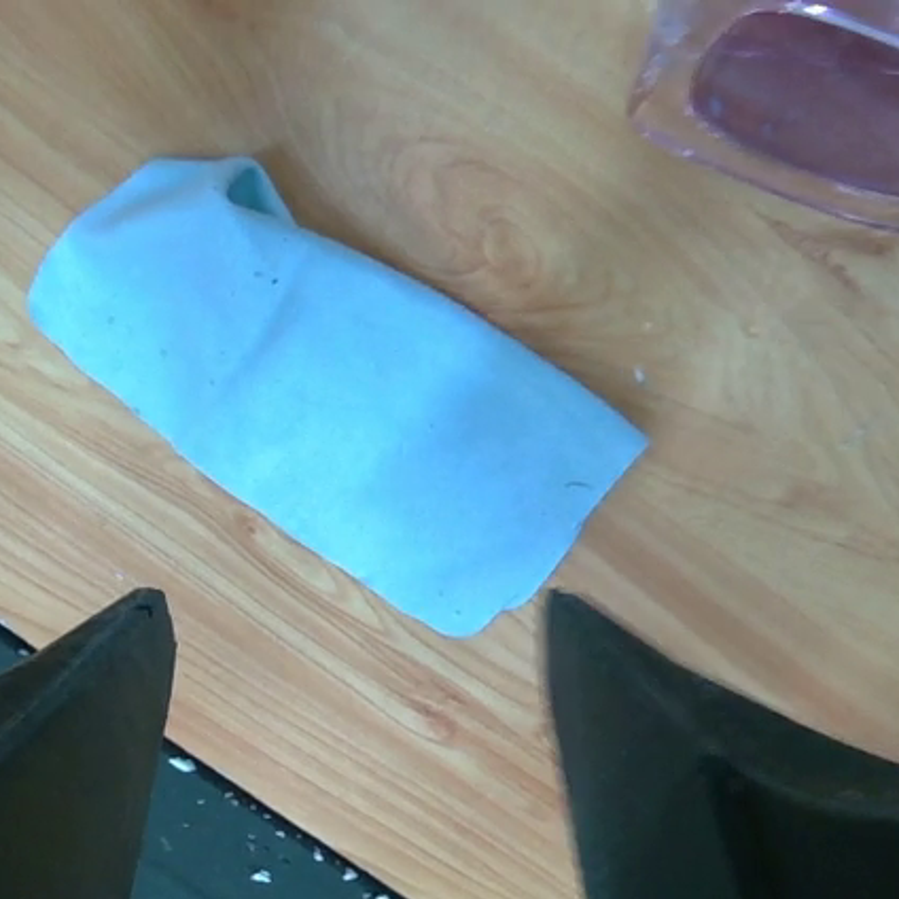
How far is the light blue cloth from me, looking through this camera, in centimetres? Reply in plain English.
Looks like 20.9 cm.
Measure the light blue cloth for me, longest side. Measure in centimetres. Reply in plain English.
close to 13.6 cm
